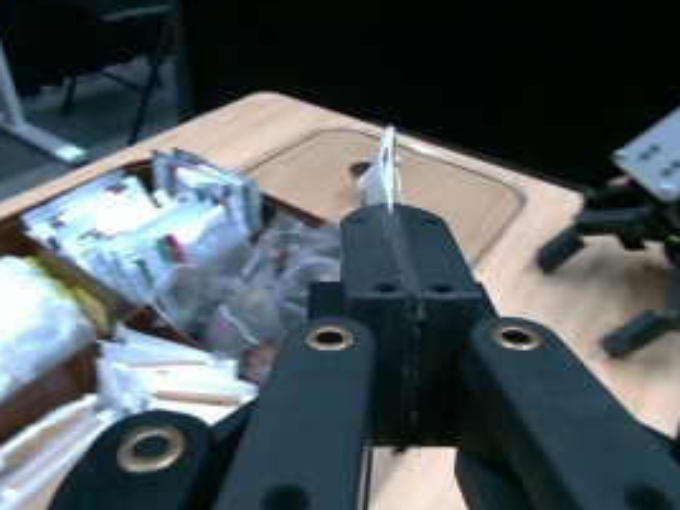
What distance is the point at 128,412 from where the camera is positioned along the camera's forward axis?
26.1 centimetres

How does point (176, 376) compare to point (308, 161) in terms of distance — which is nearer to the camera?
point (176, 376)

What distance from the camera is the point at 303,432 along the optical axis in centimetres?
5.9

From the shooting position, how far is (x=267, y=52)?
1.49 meters

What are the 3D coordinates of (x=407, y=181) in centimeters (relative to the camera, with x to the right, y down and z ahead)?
(6.7, -7.3, 54.9)

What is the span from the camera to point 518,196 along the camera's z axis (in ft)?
1.76

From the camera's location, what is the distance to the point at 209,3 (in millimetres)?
1437

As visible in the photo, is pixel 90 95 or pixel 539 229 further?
pixel 90 95

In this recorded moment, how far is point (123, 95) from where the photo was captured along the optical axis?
2378mm

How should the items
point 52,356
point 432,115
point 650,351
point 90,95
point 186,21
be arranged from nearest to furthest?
1. point 52,356
2. point 650,351
3. point 432,115
4. point 186,21
5. point 90,95

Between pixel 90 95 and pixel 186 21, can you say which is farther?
pixel 90 95

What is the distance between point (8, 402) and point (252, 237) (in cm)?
17.0

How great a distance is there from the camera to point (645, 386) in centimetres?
35.2

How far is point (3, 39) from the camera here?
2.17 m

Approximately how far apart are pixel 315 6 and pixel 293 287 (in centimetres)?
115.7

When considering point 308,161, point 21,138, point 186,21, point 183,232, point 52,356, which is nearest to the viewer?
point 52,356

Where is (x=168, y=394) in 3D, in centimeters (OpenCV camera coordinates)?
(-8.3, 6.8, 26.8)

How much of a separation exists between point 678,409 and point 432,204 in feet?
0.86

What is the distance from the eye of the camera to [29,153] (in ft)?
6.35

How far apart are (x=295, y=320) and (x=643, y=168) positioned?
238 mm

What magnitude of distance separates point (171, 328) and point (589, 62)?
89.8 centimetres

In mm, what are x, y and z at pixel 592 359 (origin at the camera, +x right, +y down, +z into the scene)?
(173, 71, 371)

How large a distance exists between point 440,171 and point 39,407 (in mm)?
419
